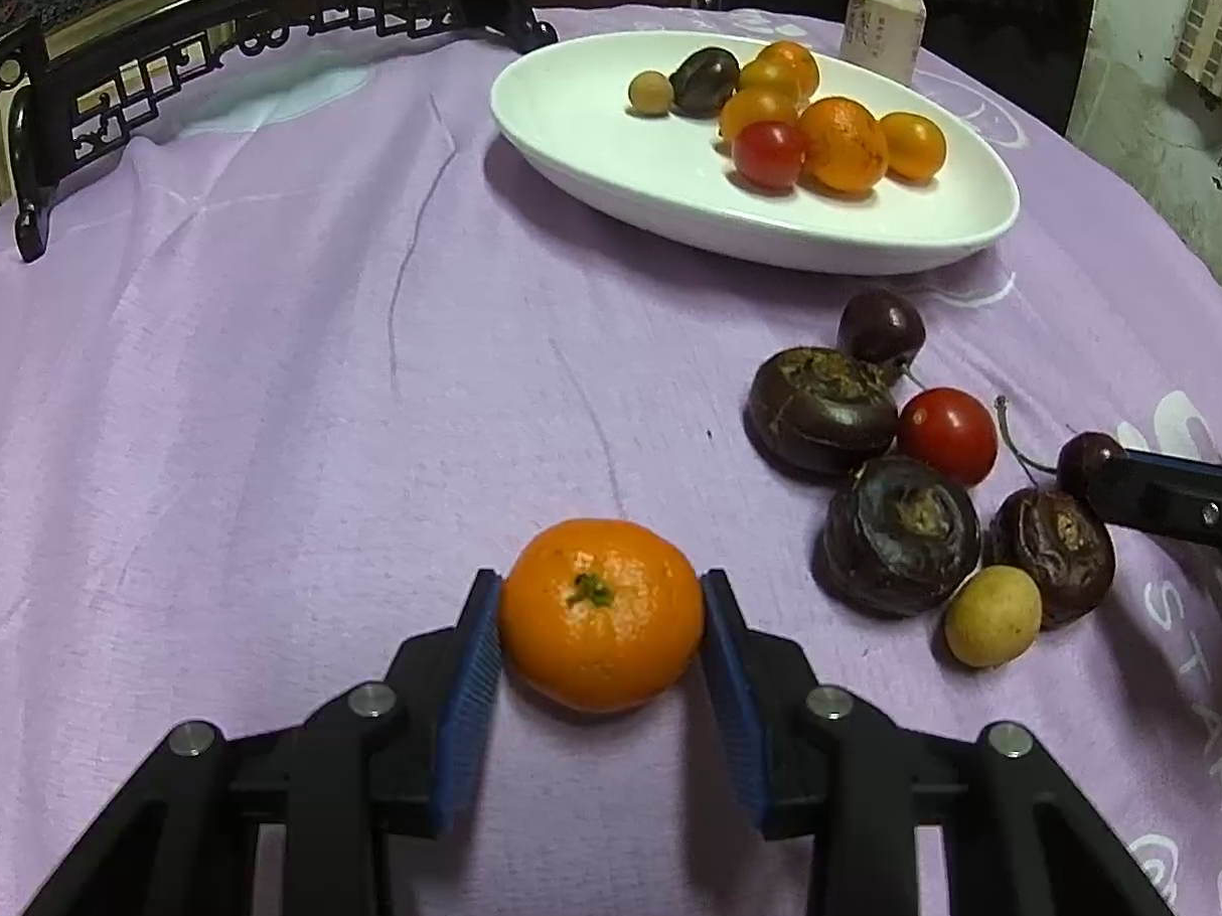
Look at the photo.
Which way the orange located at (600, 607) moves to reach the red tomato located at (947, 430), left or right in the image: right.
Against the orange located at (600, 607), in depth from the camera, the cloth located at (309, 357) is farther.
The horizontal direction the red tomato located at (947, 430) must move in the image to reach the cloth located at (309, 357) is left.
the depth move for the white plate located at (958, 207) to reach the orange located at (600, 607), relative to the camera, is closer
